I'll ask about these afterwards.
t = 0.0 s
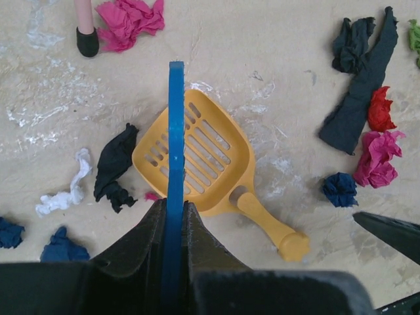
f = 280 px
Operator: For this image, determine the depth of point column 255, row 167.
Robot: about 332 mm
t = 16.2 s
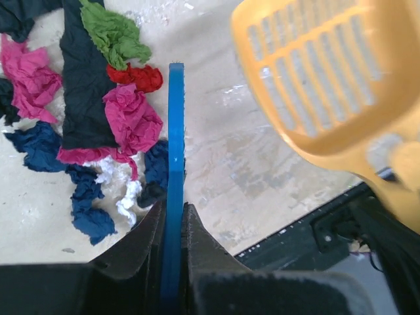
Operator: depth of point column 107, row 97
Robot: about 268 mm
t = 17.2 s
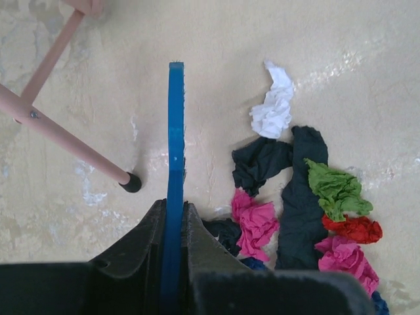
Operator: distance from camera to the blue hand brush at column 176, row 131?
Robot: about 141 mm
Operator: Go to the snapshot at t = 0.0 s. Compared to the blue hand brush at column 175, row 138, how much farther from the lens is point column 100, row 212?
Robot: about 135 mm
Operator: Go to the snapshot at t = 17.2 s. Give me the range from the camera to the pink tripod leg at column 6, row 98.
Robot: about 160 mm
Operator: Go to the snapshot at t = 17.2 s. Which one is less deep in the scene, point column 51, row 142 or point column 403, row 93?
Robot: point column 403, row 93
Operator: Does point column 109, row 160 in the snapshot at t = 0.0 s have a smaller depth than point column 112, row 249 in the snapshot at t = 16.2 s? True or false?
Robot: false
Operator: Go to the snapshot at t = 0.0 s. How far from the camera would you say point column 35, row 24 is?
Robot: about 251 mm
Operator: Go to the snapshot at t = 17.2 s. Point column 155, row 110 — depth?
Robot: about 301 mm
